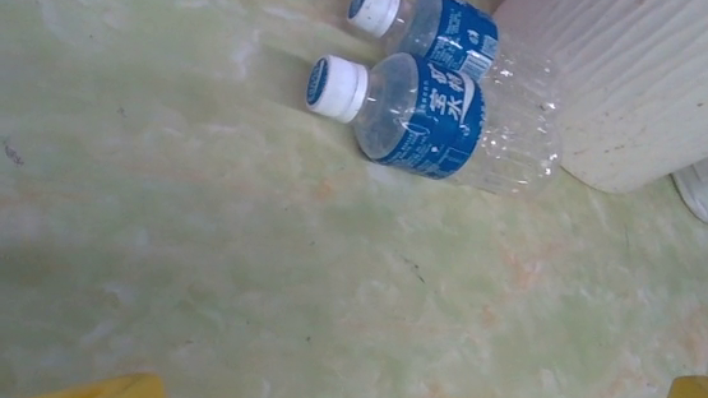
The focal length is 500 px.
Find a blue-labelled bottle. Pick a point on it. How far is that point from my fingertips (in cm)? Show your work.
Where the fingertips would meet: at (413, 369), depth ≈ 9.5 cm
Blue-labelled bottle: at (435, 27), depth ≈ 30.2 cm
Ahead = object depth - fingertip depth = 30.2 - 9.5 = 20.7 cm
Right of the fingertips ≈ 1.5 cm
Down from the fingertips ≈ -14.1 cm
Distance = √(ahead² + right² + down²) = √(20.7² + 1.5² + (-14.1)²) = 25.1 cm
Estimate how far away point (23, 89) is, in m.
0.198
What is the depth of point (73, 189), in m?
0.193
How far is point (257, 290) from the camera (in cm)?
22.0
